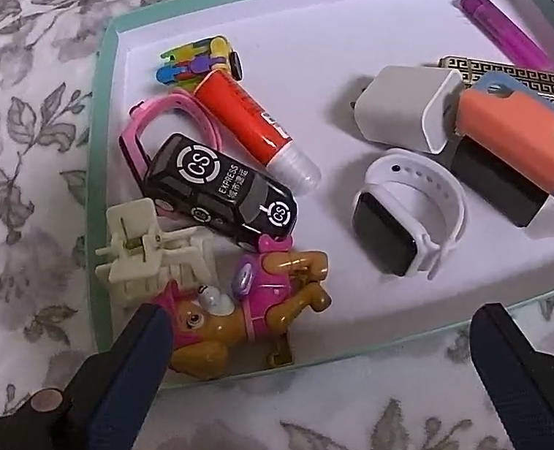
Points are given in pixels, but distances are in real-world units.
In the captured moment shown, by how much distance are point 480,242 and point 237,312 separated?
120 mm

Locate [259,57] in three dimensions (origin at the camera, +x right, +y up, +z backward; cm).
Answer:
(-1.2, 10.4, -26.6)

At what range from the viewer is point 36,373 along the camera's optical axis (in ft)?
0.68

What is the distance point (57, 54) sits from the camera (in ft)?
0.99

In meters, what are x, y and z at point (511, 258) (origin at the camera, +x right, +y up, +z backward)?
(0.114, -0.018, -0.197)

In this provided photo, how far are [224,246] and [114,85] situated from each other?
13.0cm

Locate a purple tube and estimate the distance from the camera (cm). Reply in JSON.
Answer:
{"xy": [507, 32], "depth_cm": 24.1}

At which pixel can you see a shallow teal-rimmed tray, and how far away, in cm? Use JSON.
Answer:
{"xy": [393, 23], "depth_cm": 26.5}

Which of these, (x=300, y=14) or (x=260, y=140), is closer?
(x=260, y=140)

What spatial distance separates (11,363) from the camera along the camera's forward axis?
0.21m

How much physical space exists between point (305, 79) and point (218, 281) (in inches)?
5.05

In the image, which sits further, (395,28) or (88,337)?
(395,28)

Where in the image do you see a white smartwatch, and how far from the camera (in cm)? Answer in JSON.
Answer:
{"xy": [408, 222], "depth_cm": 17.5}

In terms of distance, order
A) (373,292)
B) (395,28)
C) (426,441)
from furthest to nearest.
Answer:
(395,28)
(373,292)
(426,441)

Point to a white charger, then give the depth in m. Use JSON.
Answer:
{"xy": [405, 109], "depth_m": 0.194}

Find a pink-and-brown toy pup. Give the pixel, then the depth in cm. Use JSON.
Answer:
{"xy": [248, 310], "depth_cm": 18.0}

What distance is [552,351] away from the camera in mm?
177

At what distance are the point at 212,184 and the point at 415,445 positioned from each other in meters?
0.14

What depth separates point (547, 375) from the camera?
0.07 metres

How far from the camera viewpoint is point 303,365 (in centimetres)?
17.2

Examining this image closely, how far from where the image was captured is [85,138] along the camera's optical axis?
0.26 metres

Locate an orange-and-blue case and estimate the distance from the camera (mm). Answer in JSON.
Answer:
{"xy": [529, 134], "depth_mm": 166}

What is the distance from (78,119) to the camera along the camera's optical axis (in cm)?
27.2
